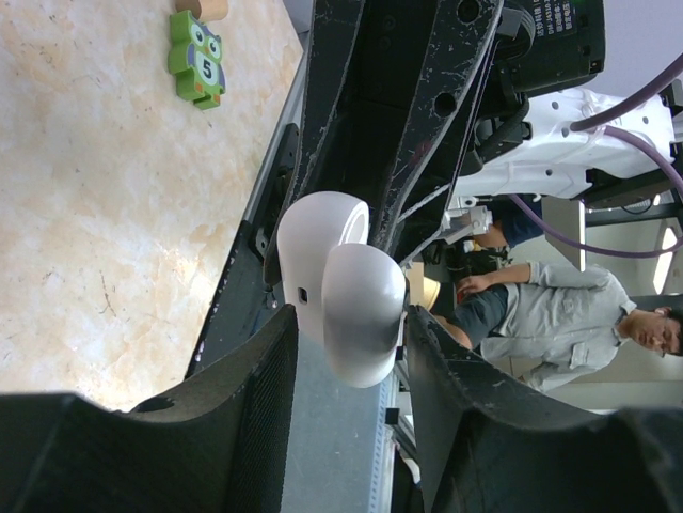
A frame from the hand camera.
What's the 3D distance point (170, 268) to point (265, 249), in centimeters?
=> approximately 13.5 centimeters
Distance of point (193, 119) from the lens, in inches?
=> approximately 16.1 inches
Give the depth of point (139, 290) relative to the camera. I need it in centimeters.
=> approximately 33.0 centimeters
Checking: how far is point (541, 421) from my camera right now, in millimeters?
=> approximately 62 millimeters
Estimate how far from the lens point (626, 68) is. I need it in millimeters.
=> approximately 683 millimeters
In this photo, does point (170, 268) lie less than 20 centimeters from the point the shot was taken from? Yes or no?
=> no
